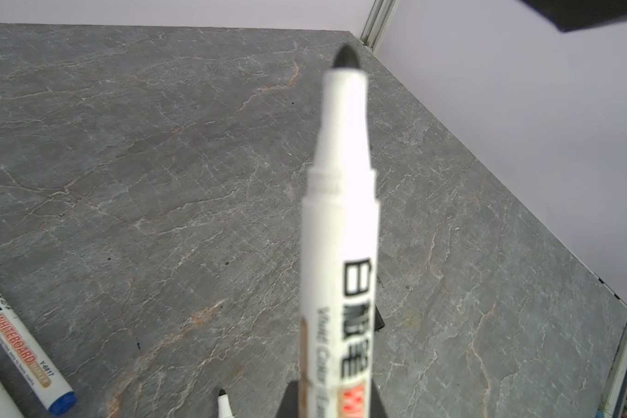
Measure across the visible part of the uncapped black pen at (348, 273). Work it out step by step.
True span ≈ 1.3 cm
Opposite edges: (300, 272), (376, 275)
Span in pixels = √((376 − 300)² + (275 − 272)²) = 76 px
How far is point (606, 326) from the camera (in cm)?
42.5
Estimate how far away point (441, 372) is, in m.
0.301
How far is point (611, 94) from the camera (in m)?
0.463
